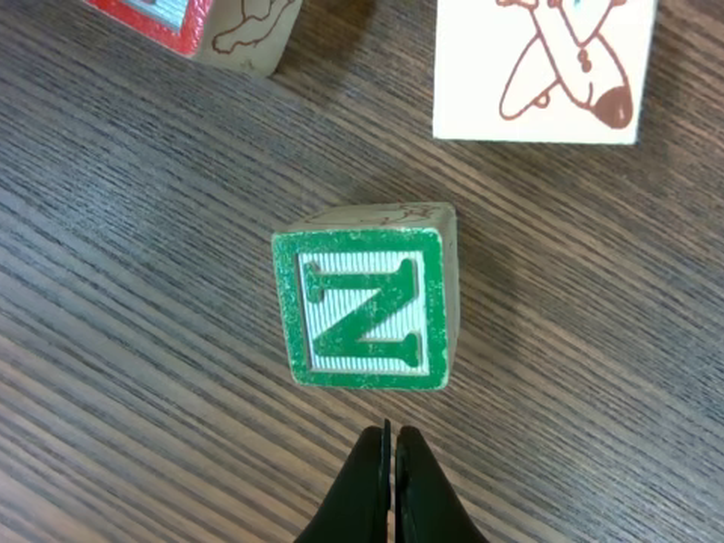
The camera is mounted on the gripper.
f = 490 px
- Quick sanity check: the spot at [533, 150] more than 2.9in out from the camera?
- Yep.
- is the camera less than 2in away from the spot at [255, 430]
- Nope.
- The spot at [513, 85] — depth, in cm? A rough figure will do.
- Approx. 7cm.
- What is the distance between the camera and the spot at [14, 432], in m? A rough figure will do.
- Approx. 0.16m.
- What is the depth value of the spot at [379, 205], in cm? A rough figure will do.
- Approx. 11cm.
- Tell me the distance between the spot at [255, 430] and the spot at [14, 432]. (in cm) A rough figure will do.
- Approx. 8cm.
